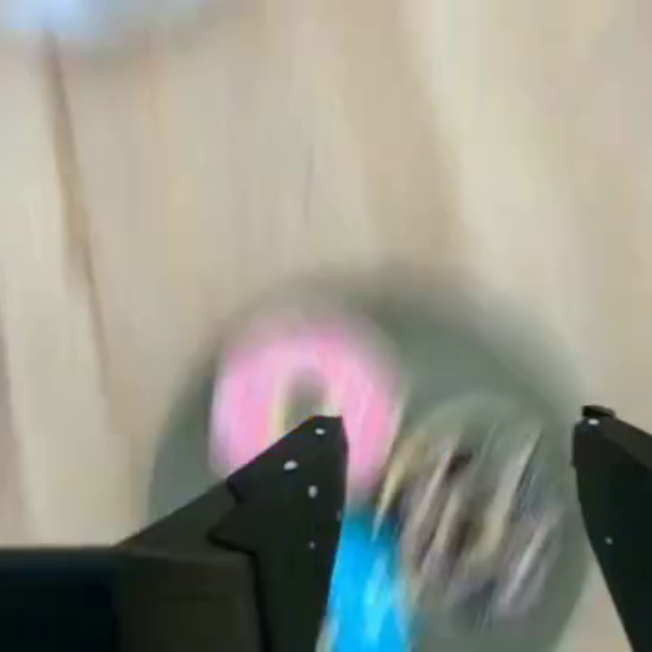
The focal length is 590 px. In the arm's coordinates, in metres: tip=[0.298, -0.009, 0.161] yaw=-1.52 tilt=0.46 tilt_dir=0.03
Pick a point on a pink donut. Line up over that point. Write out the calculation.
Pink donut: at (317, 352)
Where the gripper would land: (423, 402)
Error right in the picture: about -0.046 m
Error up in the picture: about 0.022 m
Picture right, in the arm's axes = (cos(yaw), sin(yaw)) = (cos(-1.52), sin(-1.52)) = (0.051, -0.999)
Picture up, in the arm's axes = (-sin(yaw), cos(yaw)) = (0.999, 0.051)
Move = error right * picture right + error up * picture up = -0.046 * (0.051, -0.999) + 0.022 * (0.999, 0.051) = (0.020, 0.047) m
New position = tip + move = (0.298, -0.009) + (0.020, 0.047) = (0.318, 0.038) m
Distance to move = sqrt(0.020^2 + 0.047^2) = 0.051 m
Lined up before the move (within 0.02 m)? 0.051 >= 0.02, so no
